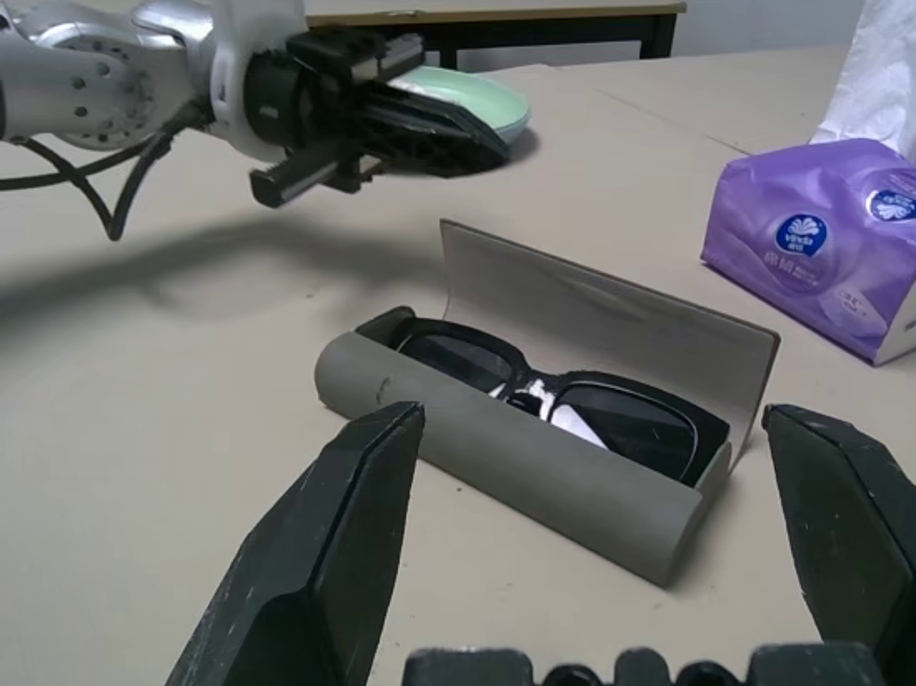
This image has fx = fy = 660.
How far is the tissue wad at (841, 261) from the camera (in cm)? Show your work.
Actual size ≈ 9.0 cm
Endpoints: (808, 325), (897, 155)
Apparent size = √((897 - 808)² + (325 - 155)²) = 192 px
Distance = focal length × actual size / apparent size = 660 × 9.0 / 192 = 30.9 cm
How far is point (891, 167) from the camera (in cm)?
31.1
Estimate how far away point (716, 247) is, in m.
0.37
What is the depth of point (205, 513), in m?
0.21
